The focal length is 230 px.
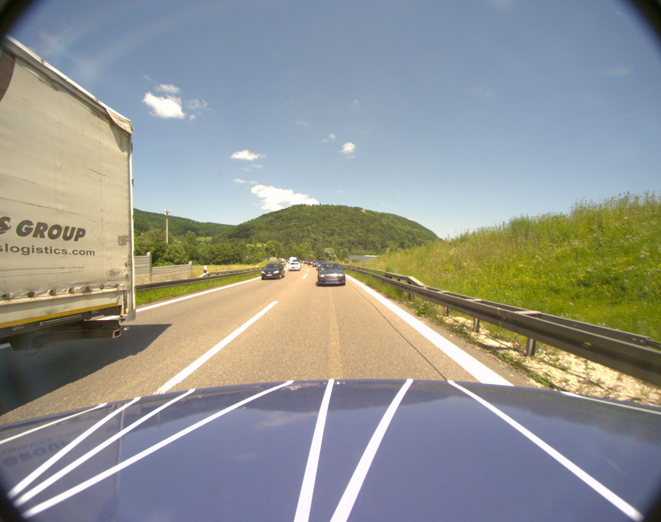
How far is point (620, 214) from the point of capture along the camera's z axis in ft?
26.1

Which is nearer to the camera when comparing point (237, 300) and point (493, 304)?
point (493, 304)

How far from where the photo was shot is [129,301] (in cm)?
386

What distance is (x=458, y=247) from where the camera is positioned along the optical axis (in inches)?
611

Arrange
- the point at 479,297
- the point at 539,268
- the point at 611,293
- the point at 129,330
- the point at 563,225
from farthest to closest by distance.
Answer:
the point at 563,225 → the point at 539,268 → the point at 479,297 → the point at 611,293 → the point at 129,330

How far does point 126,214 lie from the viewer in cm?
383

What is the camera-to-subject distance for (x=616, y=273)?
5.88m

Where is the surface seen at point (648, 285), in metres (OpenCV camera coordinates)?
(7.26, 0.49, 5.32)

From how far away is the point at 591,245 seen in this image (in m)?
7.76

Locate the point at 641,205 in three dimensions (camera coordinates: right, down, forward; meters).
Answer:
(10.76, -2.02, 8.06)

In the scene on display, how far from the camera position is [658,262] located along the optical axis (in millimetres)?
5750

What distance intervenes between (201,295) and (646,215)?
714 inches

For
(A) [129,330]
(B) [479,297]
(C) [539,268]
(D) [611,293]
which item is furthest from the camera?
(C) [539,268]

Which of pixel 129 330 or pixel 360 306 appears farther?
pixel 360 306

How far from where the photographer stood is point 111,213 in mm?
3528

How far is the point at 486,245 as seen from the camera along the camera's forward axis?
13313 mm

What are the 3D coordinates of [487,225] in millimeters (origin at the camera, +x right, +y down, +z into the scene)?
(10055, -2475, 14961)

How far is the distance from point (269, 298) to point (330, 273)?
427 cm

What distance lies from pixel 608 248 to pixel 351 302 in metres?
8.43

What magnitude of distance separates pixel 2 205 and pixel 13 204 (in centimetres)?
8

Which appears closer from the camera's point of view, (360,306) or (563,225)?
(360,306)

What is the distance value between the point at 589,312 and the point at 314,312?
7.08 metres

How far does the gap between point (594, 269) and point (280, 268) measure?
18728mm
